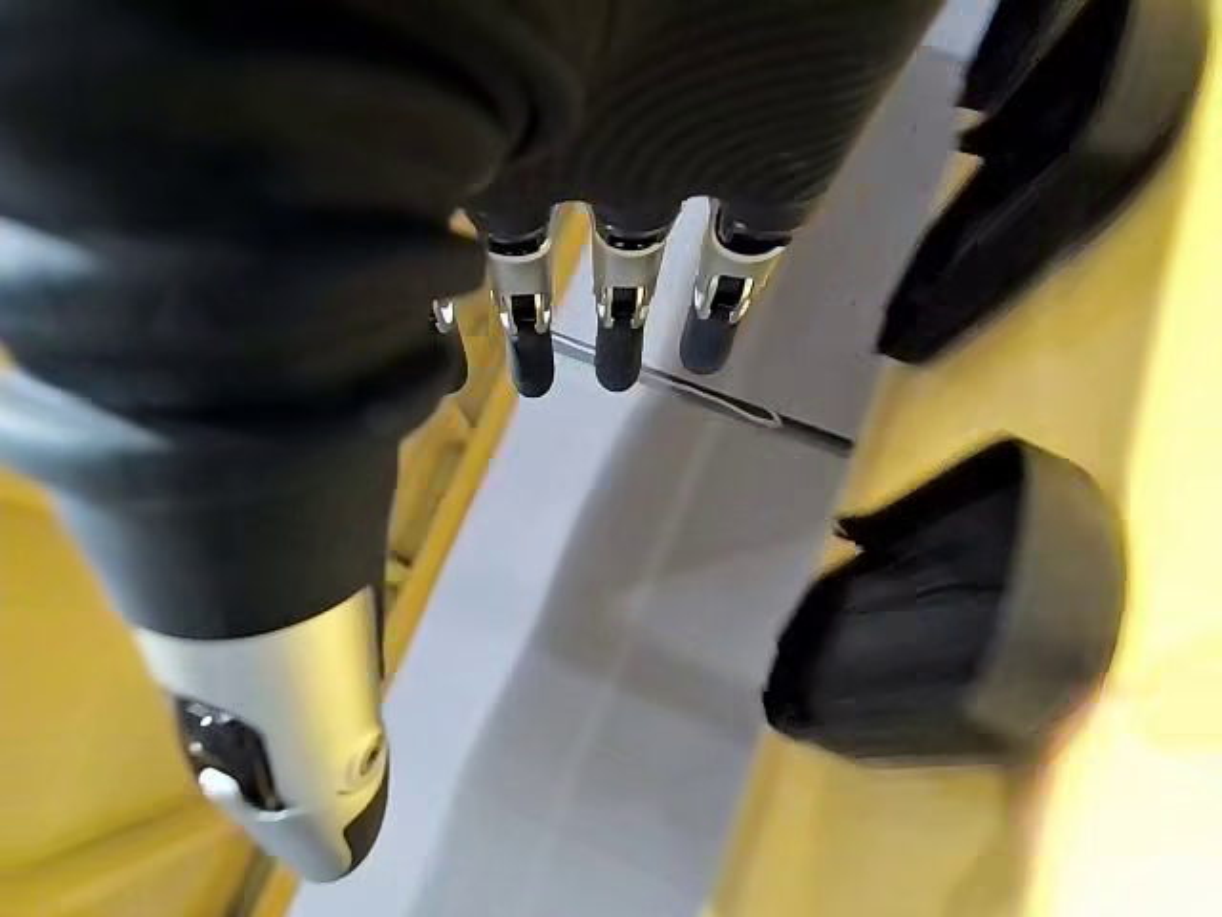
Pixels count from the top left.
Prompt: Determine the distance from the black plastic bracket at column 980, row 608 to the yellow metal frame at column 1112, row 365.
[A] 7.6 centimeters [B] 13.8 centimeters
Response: [B]

